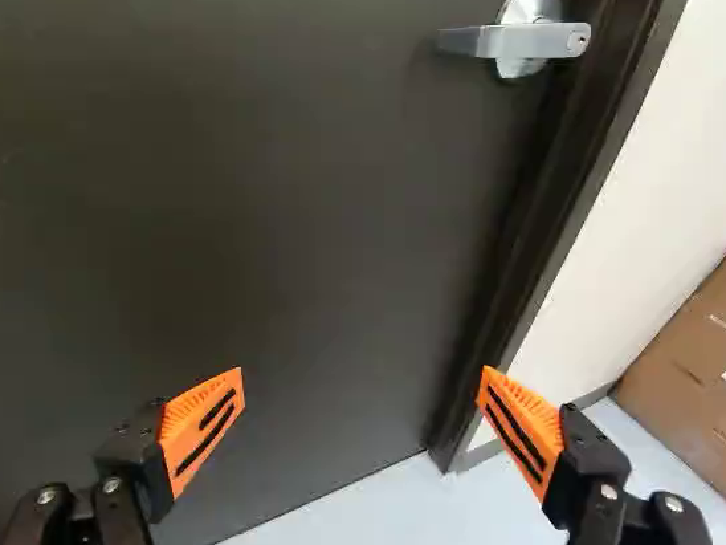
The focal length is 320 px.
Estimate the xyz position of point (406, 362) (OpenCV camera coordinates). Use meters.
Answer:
(0.083, 0.177, 0.606)

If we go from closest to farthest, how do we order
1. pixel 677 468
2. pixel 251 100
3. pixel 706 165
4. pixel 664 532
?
1. pixel 664 532
2. pixel 251 100
3. pixel 706 165
4. pixel 677 468

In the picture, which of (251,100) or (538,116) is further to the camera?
(538,116)

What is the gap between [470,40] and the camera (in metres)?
0.292

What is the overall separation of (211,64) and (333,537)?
0.918 metres

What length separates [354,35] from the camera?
29.6 cm

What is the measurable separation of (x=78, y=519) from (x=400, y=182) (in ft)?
1.254

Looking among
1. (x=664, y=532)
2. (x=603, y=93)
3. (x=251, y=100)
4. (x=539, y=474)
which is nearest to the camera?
(x=664, y=532)

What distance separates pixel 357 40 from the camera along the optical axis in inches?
11.77

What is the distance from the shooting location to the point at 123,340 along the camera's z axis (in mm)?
349

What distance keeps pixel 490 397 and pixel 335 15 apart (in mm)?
317

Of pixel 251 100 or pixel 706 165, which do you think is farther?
pixel 706 165

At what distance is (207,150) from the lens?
0.964 ft

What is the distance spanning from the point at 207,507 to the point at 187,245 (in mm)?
592

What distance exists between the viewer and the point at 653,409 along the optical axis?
37.98 inches

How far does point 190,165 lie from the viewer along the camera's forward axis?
0.964 ft

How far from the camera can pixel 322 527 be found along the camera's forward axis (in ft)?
2.353

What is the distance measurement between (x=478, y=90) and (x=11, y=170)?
0.442 m

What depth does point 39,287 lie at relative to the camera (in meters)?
0.288

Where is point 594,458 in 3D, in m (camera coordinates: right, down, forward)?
(0.082, 0.066, 0.107)

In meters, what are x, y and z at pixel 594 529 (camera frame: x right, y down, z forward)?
(0.069, 0.076, 0.087)

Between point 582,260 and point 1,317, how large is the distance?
75.0 cm

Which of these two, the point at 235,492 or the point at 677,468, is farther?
the point at 677,468
